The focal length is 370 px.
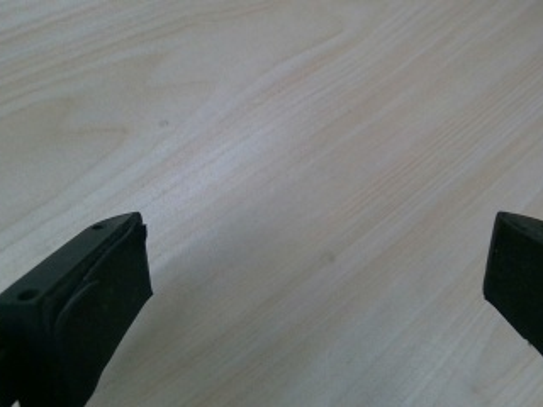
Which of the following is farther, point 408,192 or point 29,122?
point 408,192

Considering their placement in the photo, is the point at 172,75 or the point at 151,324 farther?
the point at 172,75

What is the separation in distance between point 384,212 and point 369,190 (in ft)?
0.039

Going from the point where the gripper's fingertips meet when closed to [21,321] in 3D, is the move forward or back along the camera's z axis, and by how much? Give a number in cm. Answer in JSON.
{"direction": "back", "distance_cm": 5.5}

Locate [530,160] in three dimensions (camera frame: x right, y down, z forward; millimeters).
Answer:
(137, -23, 190)

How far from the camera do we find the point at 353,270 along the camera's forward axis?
153 mm

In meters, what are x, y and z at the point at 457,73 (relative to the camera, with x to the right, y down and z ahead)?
(0.099, -0.069, 0.192)

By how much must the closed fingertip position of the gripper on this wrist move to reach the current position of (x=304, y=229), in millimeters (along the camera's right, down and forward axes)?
(1, 3, 39)

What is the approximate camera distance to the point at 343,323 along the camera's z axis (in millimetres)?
147

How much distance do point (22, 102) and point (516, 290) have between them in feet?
0.554

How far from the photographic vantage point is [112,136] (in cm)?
14.3

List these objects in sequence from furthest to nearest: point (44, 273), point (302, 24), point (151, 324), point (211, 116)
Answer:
1. point (302, 24)
2. point (211, 116)
3. point (151, 324)
4. point (44, 273)

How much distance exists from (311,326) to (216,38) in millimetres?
130

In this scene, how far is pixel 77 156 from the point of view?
0.138 metres

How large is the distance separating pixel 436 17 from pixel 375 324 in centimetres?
16.6

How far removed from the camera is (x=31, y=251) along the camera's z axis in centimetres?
12.8

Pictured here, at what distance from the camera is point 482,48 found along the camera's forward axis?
0.201m

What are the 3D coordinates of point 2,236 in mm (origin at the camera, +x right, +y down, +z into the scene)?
(-92, 11, 127)

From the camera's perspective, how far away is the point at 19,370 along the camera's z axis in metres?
0.061

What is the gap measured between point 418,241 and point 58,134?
0.153 meters

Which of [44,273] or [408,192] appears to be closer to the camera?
[44,273]

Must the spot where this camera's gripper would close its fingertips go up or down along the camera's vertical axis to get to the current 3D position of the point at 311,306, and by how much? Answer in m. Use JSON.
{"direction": "down", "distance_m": 0.033}

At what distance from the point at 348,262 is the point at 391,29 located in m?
0.124

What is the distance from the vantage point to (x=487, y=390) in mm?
154

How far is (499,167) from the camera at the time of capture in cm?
18.4

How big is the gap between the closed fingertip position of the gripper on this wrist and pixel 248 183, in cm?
4.7

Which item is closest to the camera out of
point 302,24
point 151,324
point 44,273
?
point 44,273
